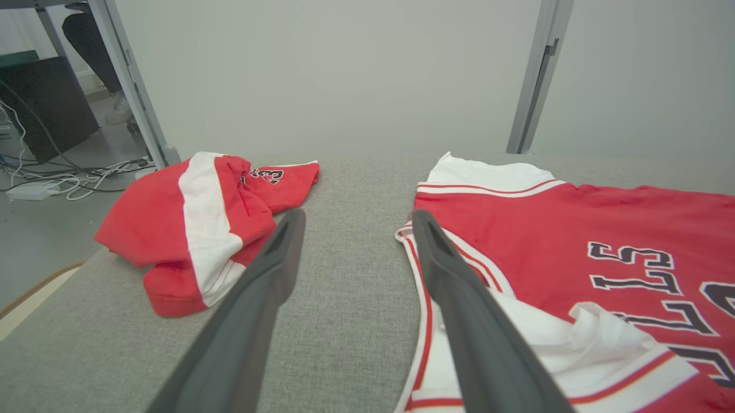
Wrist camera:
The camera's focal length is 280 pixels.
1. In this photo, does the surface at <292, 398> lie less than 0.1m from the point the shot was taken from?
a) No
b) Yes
a) No
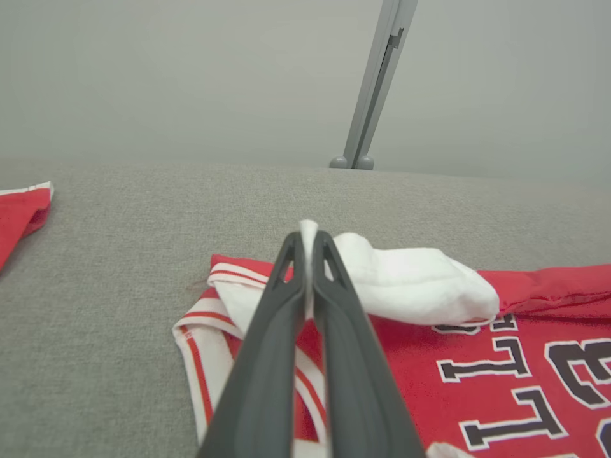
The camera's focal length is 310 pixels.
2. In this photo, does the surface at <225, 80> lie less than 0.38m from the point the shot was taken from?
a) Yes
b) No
b) No
